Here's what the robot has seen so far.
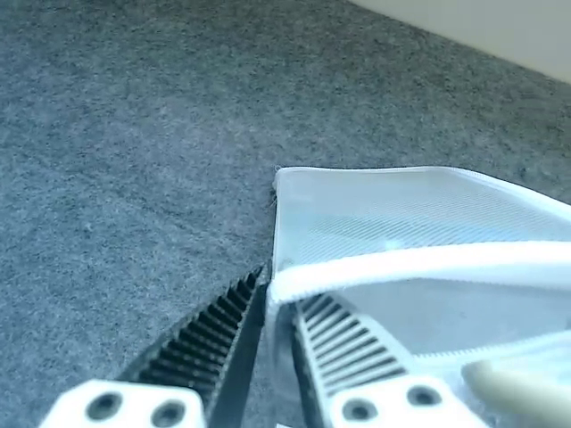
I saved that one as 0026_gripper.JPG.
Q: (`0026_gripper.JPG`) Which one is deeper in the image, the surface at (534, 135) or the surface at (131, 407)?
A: The surface at (534, 135)
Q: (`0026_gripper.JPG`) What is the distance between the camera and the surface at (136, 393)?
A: ~7.4 cm
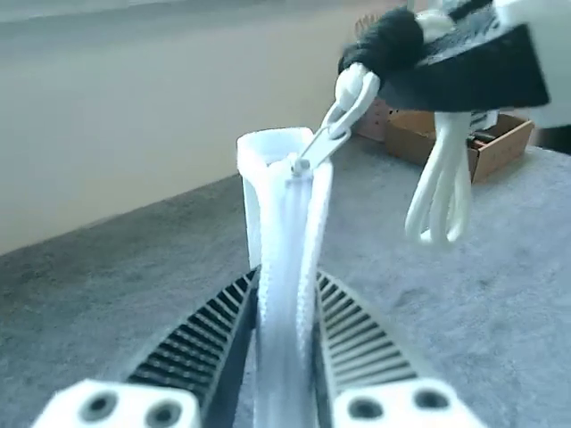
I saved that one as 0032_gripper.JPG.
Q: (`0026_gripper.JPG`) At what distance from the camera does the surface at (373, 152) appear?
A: ~33.7 cm
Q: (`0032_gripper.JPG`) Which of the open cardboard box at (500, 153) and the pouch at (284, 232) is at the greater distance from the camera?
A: The open cardboard box
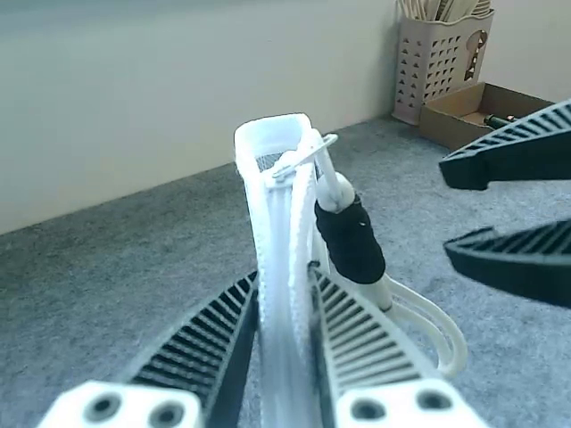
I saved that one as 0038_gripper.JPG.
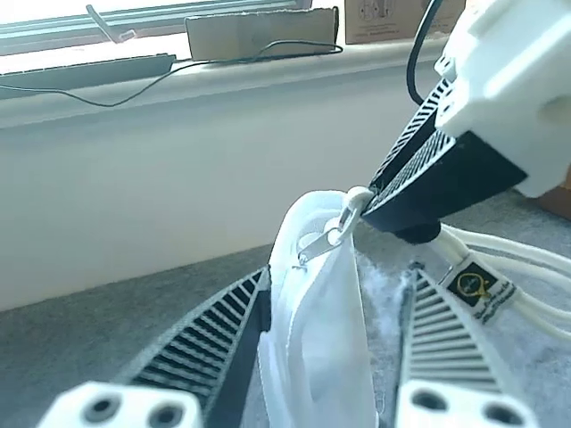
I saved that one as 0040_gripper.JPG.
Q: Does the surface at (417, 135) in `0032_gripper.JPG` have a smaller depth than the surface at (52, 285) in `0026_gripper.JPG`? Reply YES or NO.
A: NO
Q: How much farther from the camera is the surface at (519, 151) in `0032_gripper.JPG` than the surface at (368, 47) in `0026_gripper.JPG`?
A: 29.9 cm
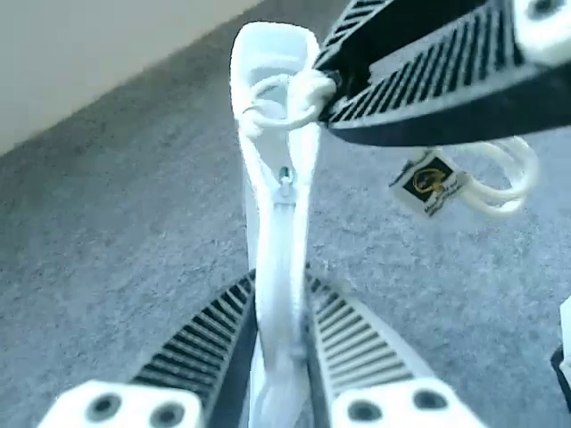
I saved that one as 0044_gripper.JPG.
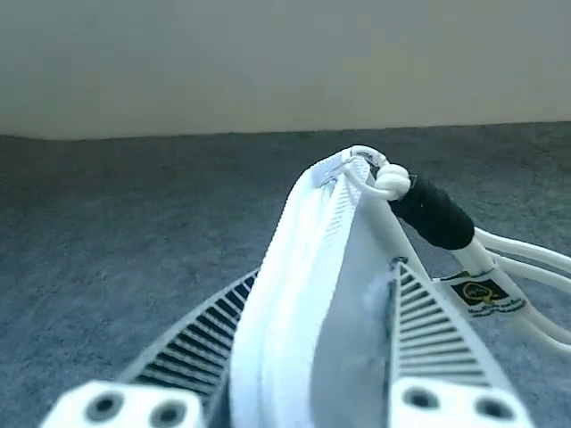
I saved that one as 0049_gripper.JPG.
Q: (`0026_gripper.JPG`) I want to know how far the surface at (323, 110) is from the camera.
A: ~35.1 cm
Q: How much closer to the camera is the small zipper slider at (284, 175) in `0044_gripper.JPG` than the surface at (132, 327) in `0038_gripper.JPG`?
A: 24.9 cm
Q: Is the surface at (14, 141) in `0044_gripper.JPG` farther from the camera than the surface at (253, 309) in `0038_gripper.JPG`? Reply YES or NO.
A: YES
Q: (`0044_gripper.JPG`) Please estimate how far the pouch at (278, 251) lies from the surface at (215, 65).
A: ~46.3 cm
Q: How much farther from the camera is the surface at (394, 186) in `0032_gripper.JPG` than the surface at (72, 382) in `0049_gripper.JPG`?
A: 33.2 cm
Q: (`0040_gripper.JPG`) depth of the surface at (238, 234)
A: ~64.2 cm
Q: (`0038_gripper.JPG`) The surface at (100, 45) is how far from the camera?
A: ~47.0 cm
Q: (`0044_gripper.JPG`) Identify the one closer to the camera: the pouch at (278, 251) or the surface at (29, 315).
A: The pouch at (278, 251)
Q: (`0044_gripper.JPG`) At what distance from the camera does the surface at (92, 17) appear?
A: ~48.5 cm
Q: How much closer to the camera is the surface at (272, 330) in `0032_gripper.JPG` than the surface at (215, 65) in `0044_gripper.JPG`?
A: 40.8 cm
